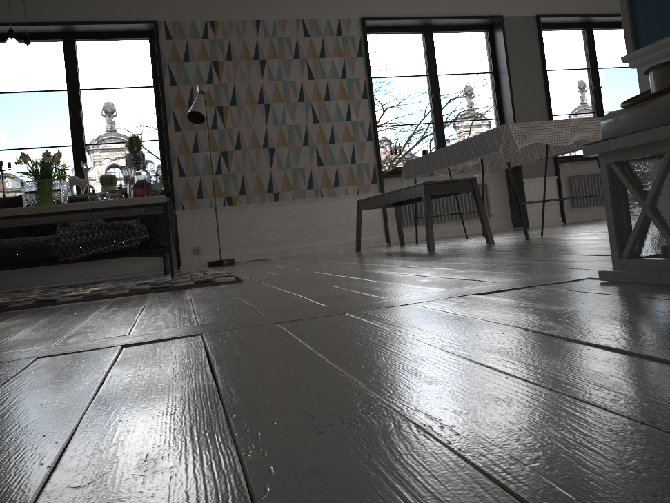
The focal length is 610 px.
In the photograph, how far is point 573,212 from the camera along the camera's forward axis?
7901 mm

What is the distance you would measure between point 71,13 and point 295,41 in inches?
92.1

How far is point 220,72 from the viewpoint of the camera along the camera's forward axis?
21.2ft

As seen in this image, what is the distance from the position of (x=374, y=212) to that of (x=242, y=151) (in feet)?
5.32

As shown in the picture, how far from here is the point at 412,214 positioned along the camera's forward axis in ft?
24.0

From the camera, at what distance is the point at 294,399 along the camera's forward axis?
70 centimetres

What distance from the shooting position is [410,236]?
7.31m

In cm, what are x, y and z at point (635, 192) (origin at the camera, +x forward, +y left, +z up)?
(134, -66, 13)

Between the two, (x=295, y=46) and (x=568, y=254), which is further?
(x=295, y=46)

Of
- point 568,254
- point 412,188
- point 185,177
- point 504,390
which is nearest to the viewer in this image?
point 504,390

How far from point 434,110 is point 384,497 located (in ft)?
23.7

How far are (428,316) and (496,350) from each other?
368 millimetres

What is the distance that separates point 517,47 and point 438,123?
1.39 m

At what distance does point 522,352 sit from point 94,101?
38.2 m

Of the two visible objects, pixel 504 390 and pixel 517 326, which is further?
pixel 517 326

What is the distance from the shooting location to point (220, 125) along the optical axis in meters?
6.48

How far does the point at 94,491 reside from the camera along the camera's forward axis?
0.49m

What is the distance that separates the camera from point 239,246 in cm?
653

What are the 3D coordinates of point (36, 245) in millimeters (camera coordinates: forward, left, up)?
(4479, 2186, 42)

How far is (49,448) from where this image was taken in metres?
0.61

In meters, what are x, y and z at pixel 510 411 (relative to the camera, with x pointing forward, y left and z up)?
(0.57, -0.16, -0.15)

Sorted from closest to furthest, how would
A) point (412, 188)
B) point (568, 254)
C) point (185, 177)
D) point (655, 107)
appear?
point (655, 107) → point (568, 254) → point (412, 188) → point (185, 177)
